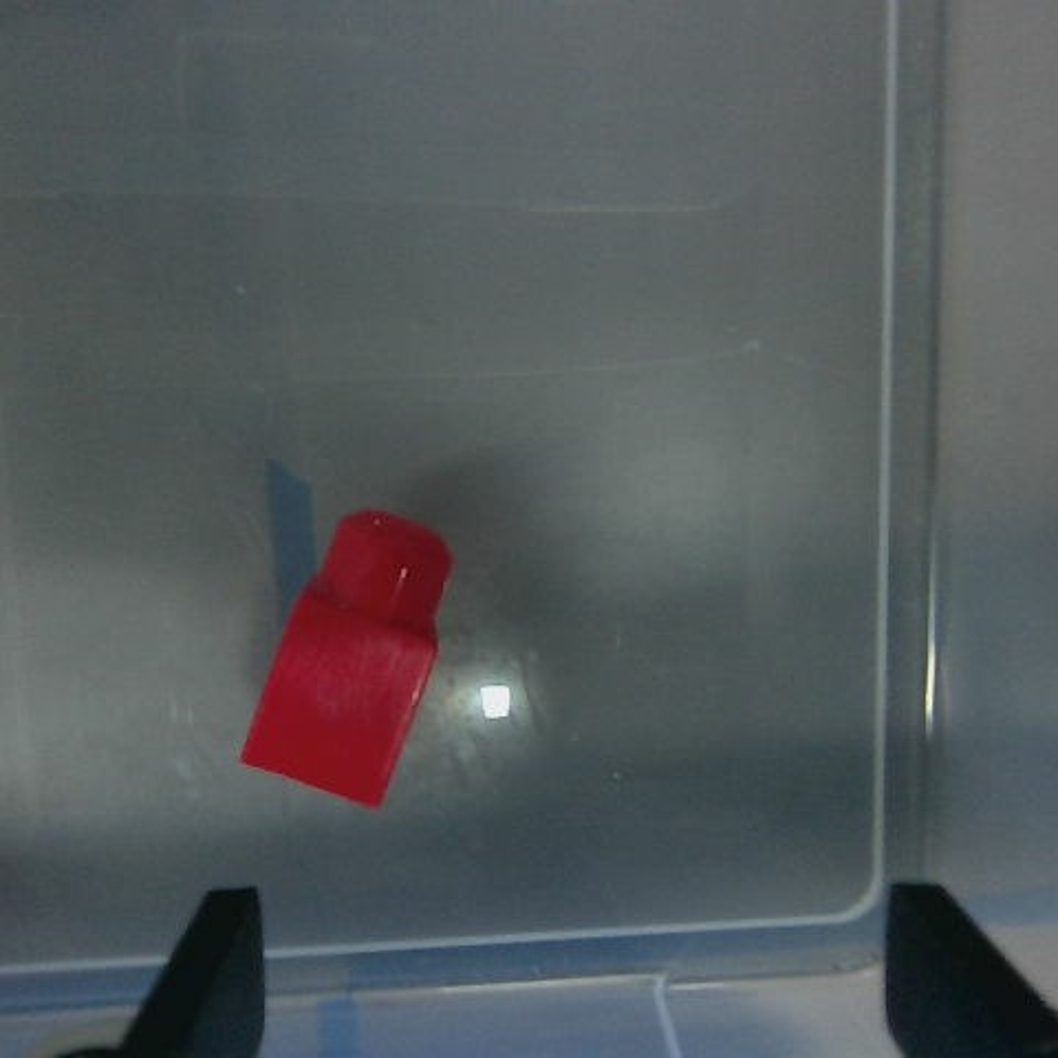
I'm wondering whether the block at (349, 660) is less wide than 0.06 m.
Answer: Yes
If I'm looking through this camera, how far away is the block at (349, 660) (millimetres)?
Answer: 208 mm
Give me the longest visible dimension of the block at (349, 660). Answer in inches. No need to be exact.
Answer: 2 in
